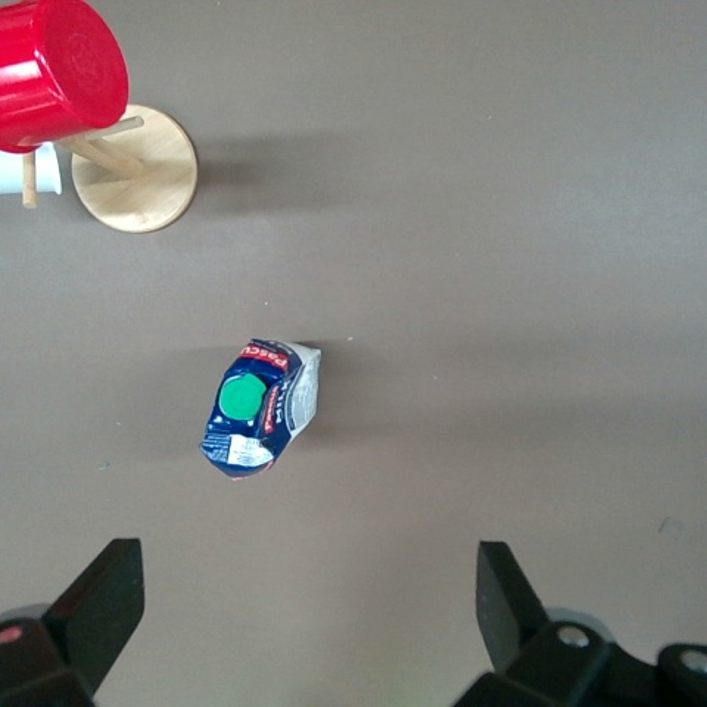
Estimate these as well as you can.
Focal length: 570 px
Which sits closer to the frame's left border: the green cap located at (242,394) or the bright red cup?
(A) the bright red cup
(B) the green cap
=> A
An arm moving in from the image's right side grabs the first object it reaches horizontally. Which is it, the green cap located at (242,394) or the bright red cup?
(A) the green cap
(B) the bright red cup
=> A
If the gripper traveled in a straight line from the camera to each object, which trip would be longer, the bright red cup or the green cap located at (242,394)?
(A) the green cap
(B) the bright red cup
=> A
Scanning this photo from top to bottom, which do you reach first, the green cap located at (242,394) or the bright red cup?
(A) the bright red cup
(B) the green cap
=> A
